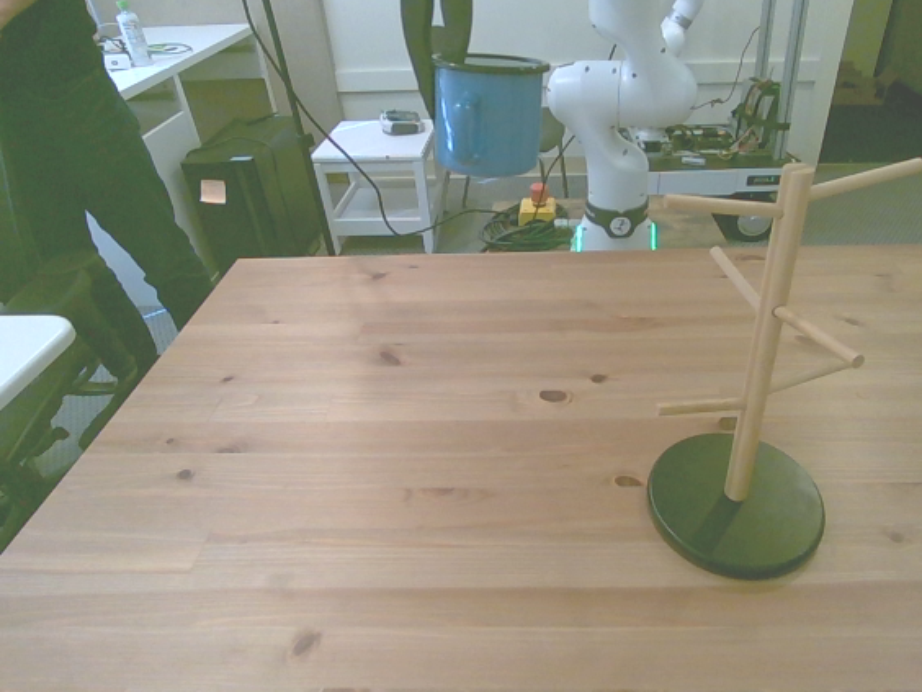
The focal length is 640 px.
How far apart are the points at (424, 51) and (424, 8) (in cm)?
2.9
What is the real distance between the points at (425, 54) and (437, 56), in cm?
0.9
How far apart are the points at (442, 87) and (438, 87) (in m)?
0.003
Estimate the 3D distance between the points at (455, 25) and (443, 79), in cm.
3.8
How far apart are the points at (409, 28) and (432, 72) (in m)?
0.035
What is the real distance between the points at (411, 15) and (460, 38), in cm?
3.9
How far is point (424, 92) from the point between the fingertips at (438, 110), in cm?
1.8
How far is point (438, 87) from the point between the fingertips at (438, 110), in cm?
2.0
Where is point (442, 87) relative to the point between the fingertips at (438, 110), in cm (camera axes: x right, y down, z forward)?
0.4, -1.2, -1.6
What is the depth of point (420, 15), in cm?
47.0
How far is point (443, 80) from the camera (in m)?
0.479
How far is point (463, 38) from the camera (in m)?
0.485
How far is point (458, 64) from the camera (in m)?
0.488
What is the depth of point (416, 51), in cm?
47.7
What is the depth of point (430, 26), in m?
0.473
